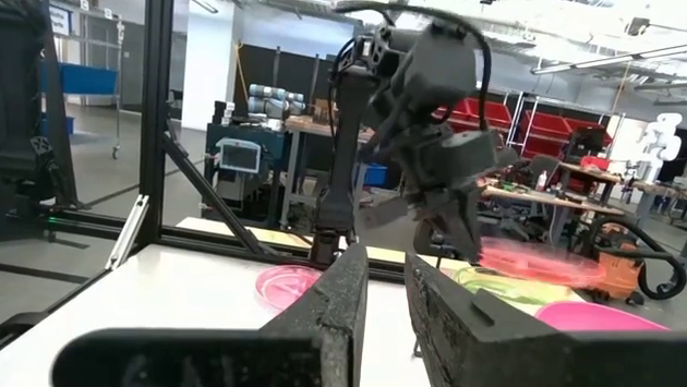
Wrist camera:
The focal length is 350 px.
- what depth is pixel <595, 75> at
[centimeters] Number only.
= 444.1
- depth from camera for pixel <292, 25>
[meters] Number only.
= 4.558
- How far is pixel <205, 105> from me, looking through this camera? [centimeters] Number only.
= 460.9
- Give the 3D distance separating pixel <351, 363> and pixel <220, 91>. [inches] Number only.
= 196.0
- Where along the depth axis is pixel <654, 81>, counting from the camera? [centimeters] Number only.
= 436.4
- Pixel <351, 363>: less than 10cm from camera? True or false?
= True
